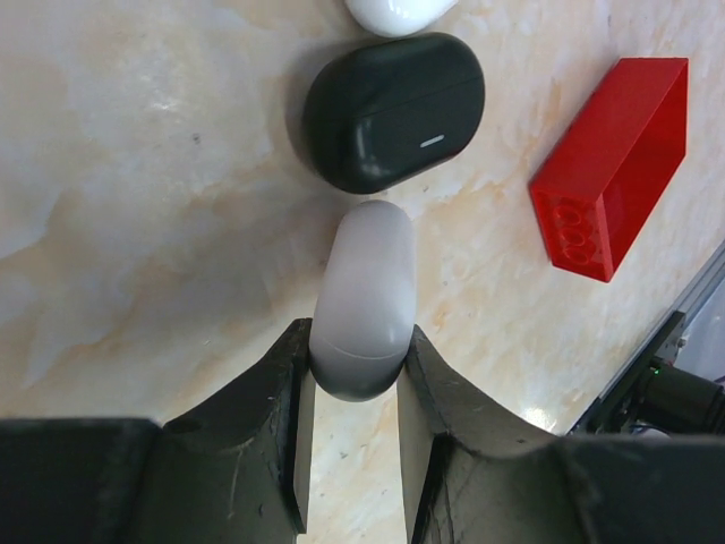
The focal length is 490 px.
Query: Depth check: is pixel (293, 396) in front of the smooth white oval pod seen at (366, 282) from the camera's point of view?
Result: Yes
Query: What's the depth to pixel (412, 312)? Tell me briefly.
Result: The range from the camera to pixel (412, 312) is 11.9 centimeters.
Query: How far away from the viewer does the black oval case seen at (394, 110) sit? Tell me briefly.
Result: The z-distance from the camera to the black oval case seen at (394, 110) is 13.2 centimeters.
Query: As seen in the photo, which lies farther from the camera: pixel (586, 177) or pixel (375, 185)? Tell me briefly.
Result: Between pixel (586, 177) and pixel (375, 185), the greater distance from the camera belongs to pixel (586, 177).
